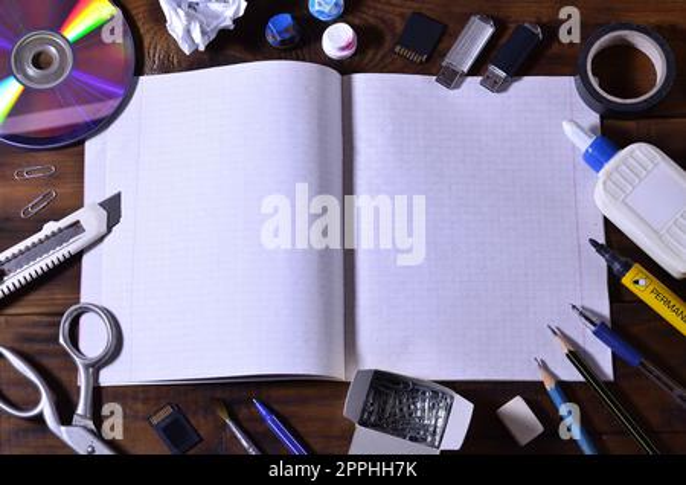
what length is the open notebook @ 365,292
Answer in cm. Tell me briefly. It's about 33.5 cm long.
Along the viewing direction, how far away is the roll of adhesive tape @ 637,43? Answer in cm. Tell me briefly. 81.0 cm or so.
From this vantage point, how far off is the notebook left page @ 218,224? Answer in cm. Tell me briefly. About 78.4 cm.
